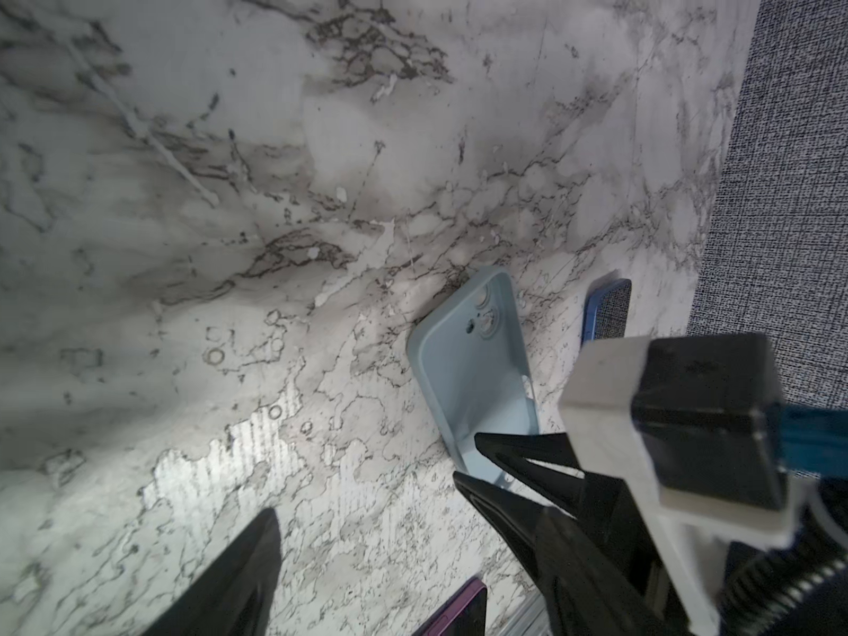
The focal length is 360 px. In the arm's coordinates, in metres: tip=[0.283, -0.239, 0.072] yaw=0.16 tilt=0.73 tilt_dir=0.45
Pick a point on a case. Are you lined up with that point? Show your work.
Case: pixel (475, 375)
Spot straight below the gripper: (292, 426)
Error right in the image ≈ 0.112 m
Error up in the image ≈ -0.010 m (measured in the arm's xy plane; from this camera angle, the point appears above the landing spot)
Image right, in the arm's axes = (cos(yaw), sin(yaw)) = (cos(0.16), sin(0.16)) = (0.987, 0.159)
Image up, in the arm's axes = (-sin(yaw), cos(yaw)) = (-0.159, 0.987)
Move = error right · image right + error up · image up = 0.112 · (0.987, 0.159) + (-0.010) · (-0.159, 0.987) = (0.112, 0.008) m
New position = tip + move = (0.283, -0.239) + (0.112, 0.008) = (0.395, -0.231) m
Distance to move = √(0.112² + 0.008²) = 0.112 m
Lined up (within 0.02 m)? 0.112 ≥ 0.02, so no
